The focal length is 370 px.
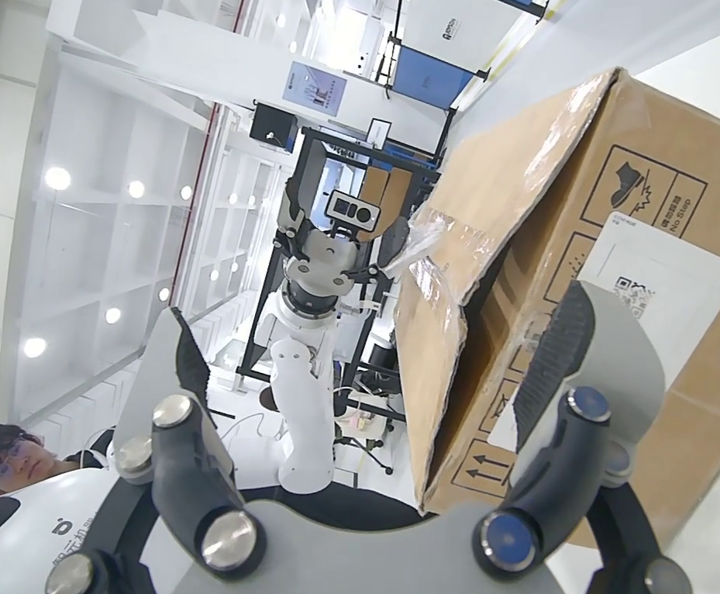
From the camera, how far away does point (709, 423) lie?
0.181m

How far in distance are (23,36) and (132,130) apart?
4.471 feet

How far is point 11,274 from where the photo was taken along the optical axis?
3.347m

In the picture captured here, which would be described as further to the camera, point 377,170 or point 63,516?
point 377,170

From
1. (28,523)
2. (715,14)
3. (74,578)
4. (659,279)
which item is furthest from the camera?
(715,14)

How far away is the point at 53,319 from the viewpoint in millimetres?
4025

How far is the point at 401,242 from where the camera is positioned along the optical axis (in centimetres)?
35.8

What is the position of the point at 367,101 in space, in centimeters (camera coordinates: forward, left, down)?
(382.1, -6.1, -204.8)

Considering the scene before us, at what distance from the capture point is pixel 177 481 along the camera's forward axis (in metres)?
0.068

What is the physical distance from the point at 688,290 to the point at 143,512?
0.699ft

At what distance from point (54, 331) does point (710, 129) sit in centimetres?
520.2

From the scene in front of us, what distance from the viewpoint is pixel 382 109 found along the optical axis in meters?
3.861

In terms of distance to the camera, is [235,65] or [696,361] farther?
[235,65]

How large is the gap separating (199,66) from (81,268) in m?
2.488

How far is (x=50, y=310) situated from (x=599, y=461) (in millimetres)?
5004

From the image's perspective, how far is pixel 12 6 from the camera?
2.776 meters

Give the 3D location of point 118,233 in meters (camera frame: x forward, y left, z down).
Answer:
(4.490, 2.836, -0.721)

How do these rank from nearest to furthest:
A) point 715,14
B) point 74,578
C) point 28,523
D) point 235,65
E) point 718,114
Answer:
1. point 74,578
2. point 718,114
3. point 28,523
4. point 715,14
5. point 235,65

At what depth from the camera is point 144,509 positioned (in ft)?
0.253

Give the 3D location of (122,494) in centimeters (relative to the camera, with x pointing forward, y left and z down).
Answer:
(7.6, 4.5, 3.8)

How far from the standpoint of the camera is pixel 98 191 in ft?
13.149

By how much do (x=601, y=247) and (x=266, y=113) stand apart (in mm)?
4035

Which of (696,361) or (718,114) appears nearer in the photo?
(696,361)
